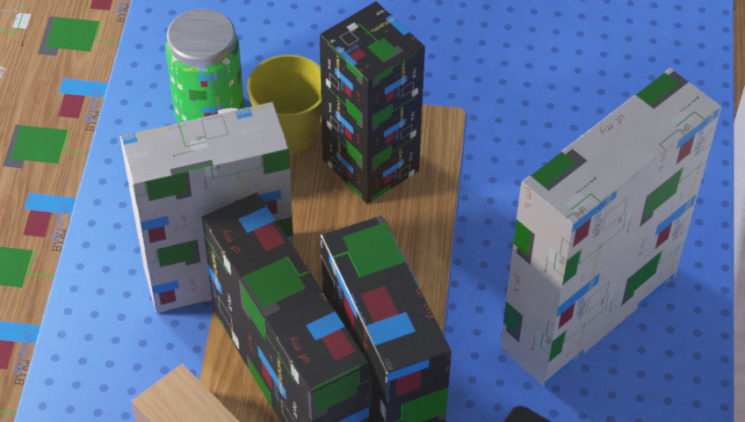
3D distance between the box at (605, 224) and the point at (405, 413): 0.25m
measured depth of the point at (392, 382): 1.49m
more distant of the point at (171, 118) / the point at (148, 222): the point at (171, 118)
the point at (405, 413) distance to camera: 1.54m
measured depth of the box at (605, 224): 1.53m
